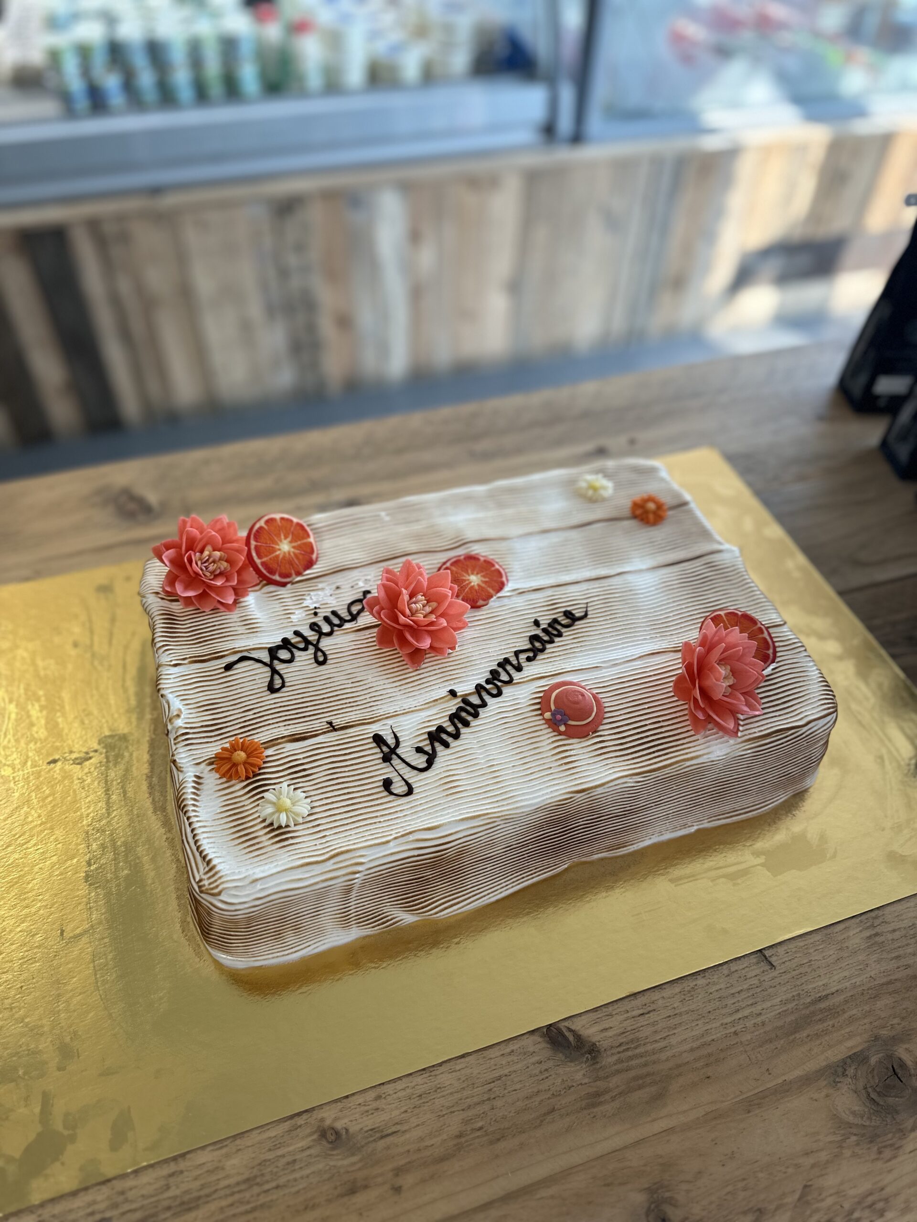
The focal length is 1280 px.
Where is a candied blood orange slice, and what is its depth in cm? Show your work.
Position in the image: (749, 629)
Edges: (712, 611), (775, 653)
Span in pixels = sqrt((775 - 712)^2 + (653 - 611)^2) = 76 px
Real span: about 4.5 cm
Depth = focal length * real span / span in pixels = 1280 * 4.5 / 76 = 75.8 cm
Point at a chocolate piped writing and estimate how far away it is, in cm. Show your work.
Position in the image: (468, 704)
Edges: (383, 782), (586, 606)
Span in pixels = sqrt((586 - 383)^2 + (782 - 606)^2) = 269 px
Real span: about 15.0 cm
Depth = focal length * real span / span in pixels = 1280 * 15.0 / 269 = 71.4 cm
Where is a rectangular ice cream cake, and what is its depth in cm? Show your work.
Position in the image: (463, 700)
Edges: (170, 754), (791, 637)
Span in pixels = sqrt((791 - 170)^2 + (754 - 637)^2) = 632 px
Real span: about 35.5 cm
Depth = focal length * real span / span in pixels = 1280 * 35.5 / 632 = 71.9 cm
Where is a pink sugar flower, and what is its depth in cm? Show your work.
Position in the image: (417, 612)
Edges: (385, 568), (445, 655)
Span in pixels = sqrt((445 - 385)^2 + (655 - 568)^2) = 106 px
Real span: about 6.0 cm
Depth = focal length * real span / span in pixels = 1280 * 6.0 / 106 = 72.5 cm
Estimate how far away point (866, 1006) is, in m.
0.687
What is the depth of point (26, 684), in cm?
78.0
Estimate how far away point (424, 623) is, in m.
0.727
